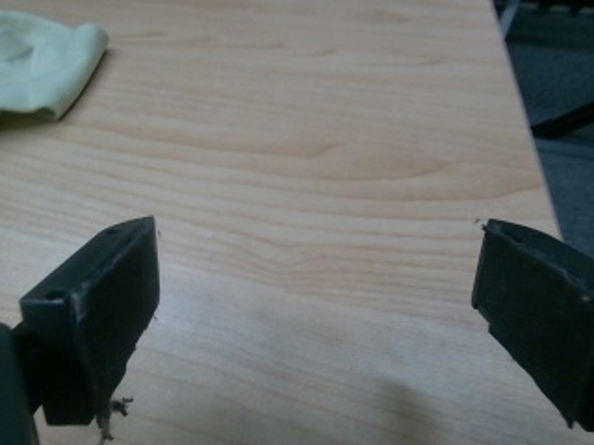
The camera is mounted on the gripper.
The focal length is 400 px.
Input: How far back from the lens is the point at (568, 305)?
[A] 0.044 m [B] 0.068 m
Output: B
Input: Depth comparison between the point at (552, 112) and the point at (210, 19): which is farther?
[A] the point at (552, 112) [B] the point at (210, 19)
Output: A
Input: Please tell me the depth of the point at (32, 123) as seen from the camera.
[A] 0.364 m [B] 0.059 m [C] 0.198 m [D] 0.108 m
Output: C
Input: Is the point at (242, 271) in front of the point at (520, 266), as seen from the camera?
[A] Yes [B] No
Output: B
Input: Tell me how far into the scene the point at (544, 203) sits, measured from the camera.
[A] 0.428 m [B] 0.674 m [C] 0.173 m [D] 0.272 m
Output: C
Input: What is the Euclidean distance between the point at (544, 203) and the point at (552, 112)?
[A] 0.636 m [B] 1.352 m
Output: B
